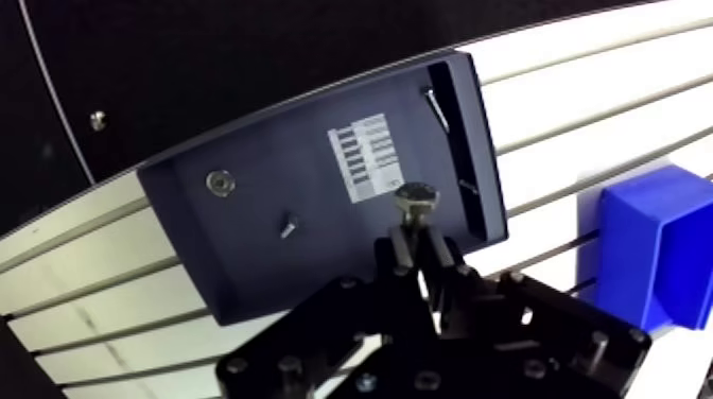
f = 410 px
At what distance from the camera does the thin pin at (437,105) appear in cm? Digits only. 23.8
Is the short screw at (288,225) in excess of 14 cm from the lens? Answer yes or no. yes
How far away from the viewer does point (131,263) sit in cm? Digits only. 28.4
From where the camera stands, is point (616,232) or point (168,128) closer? point (616,232)
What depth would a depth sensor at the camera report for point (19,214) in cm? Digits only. 123.6
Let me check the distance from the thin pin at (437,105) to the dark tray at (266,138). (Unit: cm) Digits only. 10.6
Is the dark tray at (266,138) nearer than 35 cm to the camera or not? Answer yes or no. yes
